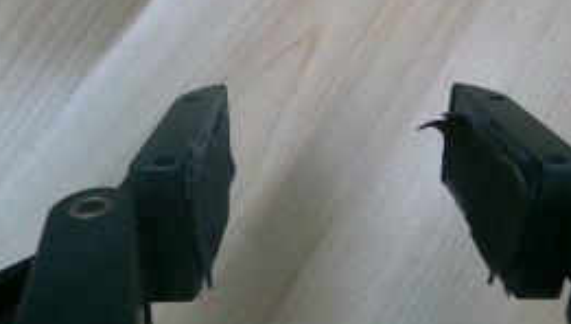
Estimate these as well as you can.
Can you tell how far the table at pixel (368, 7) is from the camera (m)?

It's roughly 0.158 m from the lens.

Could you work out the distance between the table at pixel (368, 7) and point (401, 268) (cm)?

About 8.6 cm.

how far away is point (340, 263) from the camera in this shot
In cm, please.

The camera is 14.5 cm from point (340, 263).

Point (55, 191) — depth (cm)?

Roughly 14.0 cm from the viewpoint.

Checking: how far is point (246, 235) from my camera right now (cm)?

Roughly 14.4 cm.

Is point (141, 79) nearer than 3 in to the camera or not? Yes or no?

No

